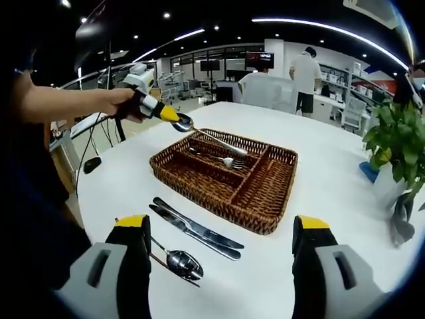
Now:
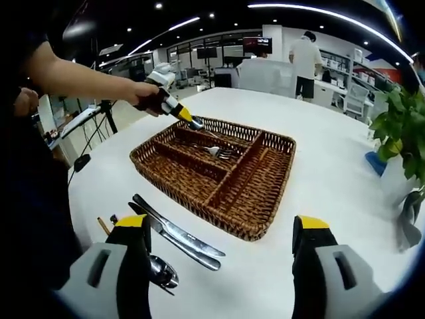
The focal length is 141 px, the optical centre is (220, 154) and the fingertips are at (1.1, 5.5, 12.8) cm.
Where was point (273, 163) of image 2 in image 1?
[279, 172]
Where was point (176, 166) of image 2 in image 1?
[194, 173]
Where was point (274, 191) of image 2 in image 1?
[281, 194]
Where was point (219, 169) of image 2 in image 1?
[236, 176]
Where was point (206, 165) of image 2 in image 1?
[224, 172]
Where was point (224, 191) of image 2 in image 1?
[241, 194]
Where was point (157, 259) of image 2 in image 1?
[181, 254]
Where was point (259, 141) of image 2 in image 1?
[267, 154]
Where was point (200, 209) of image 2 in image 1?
[223, 208]
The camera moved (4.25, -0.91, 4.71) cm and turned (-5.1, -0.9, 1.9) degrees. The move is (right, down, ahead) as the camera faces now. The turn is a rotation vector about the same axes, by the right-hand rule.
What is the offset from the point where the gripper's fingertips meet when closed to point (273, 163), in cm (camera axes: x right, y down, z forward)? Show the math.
In image 1: (279, 172)
Lens distortion: small
Corrected for the turn = (279, 172) rotated by (5.1, 0.9, -1.9) degrees = (282, 157)
Disparity in x = 282 - 273 = 9 px, too small to triangulate
Estimated depth ≈ 31.7 cm
Right of the camera ≈ 12.8 cm
Down from the camera ≈ 2.0 cm
From the fingertips = (right, down, depth) - fingertips = (12.8, 2.0, 31.7) - (1.1, 5.5, 12.8) = (11.7, -3.5, 18.9) cm
Between the fingers? no
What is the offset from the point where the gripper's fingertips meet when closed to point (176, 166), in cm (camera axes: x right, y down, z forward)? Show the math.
In image 1: (194, 173)
Lens distortion: small
Corrected for the turn = (194, 173) rotated by (5.1, 0.9, -1.9) degrees = (197, 161)
Disparity in x = 197 - 176 = 21 px
Pixels from centre = 197 - 220 = -23 px
Depth = (focal length · move right - pixels from centre · move ahead) / disparity = (141 · 4.25 - (-23) · 4.71) / 21 = (599.25 - (-108.33)) / 21 = 707.58 / 21 = 33.7 cm
Right of the camera ≈ -10.7 cm
Down from the camera ≈ 2.9 cm
From the fingertips = (right, down, depth) - fingertips = (-10.7, 2.9, 33.7) - (1.1, 5.5, 12.8) = (-11.8, -2.6, 20.9) cm
Between the fingers? no
